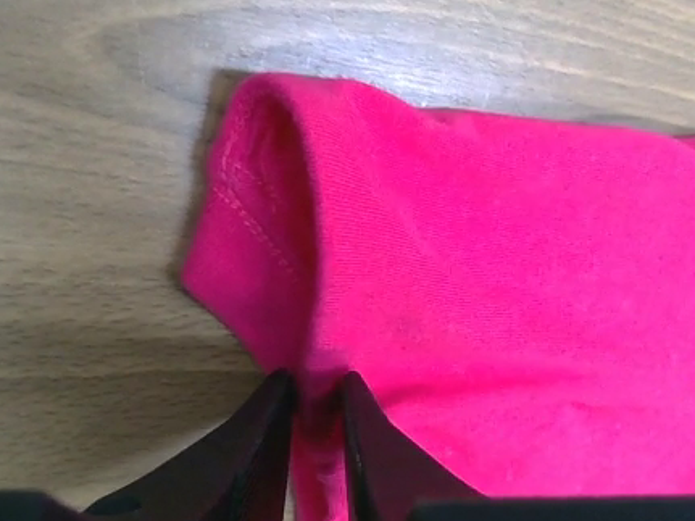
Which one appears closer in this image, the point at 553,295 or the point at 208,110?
the point at 208,110

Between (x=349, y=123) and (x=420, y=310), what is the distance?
4.9cm

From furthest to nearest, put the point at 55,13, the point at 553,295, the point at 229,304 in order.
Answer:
1. the point at 553,295
2. the point at 229,304
3. the point at 55,13

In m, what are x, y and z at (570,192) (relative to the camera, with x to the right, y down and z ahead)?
(0.059, -0.018, 0.168)

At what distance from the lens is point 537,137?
0.159 metres

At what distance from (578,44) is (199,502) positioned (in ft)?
0.471

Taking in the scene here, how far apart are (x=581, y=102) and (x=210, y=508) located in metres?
0.143

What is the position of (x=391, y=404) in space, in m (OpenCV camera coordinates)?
(0.011, 0.036, 0.158)

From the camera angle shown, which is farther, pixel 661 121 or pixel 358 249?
pixel 661 121

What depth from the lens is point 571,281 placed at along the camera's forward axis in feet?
0.584

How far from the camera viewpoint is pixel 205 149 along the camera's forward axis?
0.128 meters

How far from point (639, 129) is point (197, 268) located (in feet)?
0.423

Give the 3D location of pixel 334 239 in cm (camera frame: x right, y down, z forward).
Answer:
(-0.3, -0.4, 13.8)

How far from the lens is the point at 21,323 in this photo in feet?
0.394

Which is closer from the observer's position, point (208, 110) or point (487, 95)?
point (208, 110)

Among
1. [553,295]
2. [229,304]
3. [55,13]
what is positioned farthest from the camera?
[553,295]

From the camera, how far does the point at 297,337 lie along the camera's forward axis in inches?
5.63

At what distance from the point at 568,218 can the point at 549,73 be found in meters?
0.038

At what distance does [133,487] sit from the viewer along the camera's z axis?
79 mm

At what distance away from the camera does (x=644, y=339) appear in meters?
0.199

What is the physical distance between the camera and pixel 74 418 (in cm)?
13.0

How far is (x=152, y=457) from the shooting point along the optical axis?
0.140m

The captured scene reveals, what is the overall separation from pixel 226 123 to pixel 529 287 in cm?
9.3
